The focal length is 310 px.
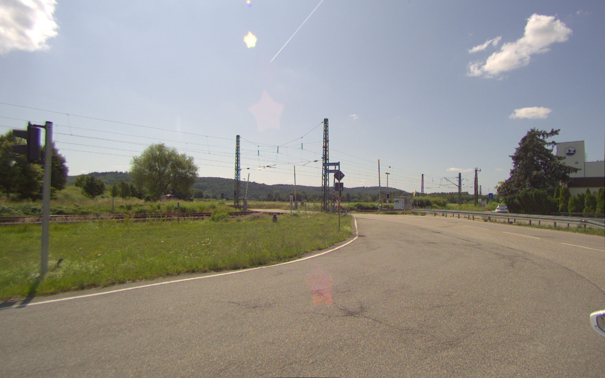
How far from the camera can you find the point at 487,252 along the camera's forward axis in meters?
9.23

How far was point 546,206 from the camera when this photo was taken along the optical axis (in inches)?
1246

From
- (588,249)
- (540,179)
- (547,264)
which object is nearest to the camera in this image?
(547,264)

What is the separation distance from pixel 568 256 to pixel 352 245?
6.09 metres

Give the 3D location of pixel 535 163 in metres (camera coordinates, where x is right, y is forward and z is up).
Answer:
(26.91, 36.22, 3.05)

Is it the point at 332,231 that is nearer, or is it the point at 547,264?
the point at 547,264

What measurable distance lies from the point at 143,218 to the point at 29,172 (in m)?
22.9

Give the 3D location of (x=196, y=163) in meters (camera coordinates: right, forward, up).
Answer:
(-23.86, 68.22, 5.83)

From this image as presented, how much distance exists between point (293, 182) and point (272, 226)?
36696 mm

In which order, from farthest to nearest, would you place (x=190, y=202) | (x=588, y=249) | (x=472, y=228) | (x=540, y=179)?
1. (x=190, y=202)
2. (x=540, y=179)
3. (x=472, y=228)
4. (x=588, y=249)

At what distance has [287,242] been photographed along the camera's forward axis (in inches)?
379

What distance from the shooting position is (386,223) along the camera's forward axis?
19502 mm

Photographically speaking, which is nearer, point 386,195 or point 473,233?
point 473,233

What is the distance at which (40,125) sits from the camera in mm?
6055

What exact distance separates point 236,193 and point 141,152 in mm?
25534

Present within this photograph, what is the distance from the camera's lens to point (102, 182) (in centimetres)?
7398

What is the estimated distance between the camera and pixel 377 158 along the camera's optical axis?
43.9 metres

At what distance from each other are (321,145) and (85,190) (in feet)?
207

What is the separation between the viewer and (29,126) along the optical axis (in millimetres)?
5885

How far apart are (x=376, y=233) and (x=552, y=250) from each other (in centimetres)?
606

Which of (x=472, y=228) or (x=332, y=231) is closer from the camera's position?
(x=332, y=231)

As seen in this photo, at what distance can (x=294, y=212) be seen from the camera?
3272cm

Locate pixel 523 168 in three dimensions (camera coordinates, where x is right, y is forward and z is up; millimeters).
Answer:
(25885, 36751, 2664)
